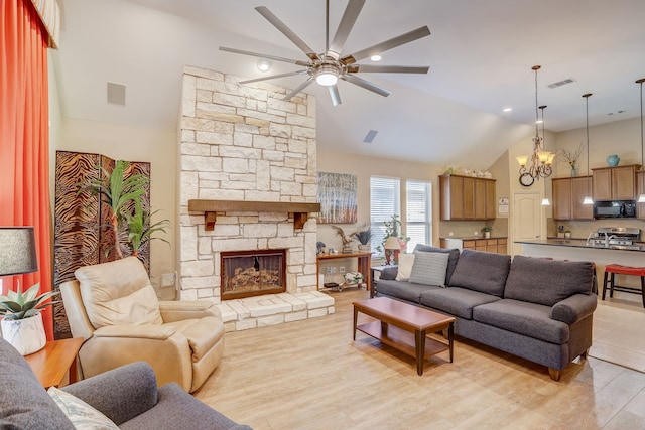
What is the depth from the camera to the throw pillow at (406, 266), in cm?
453.9
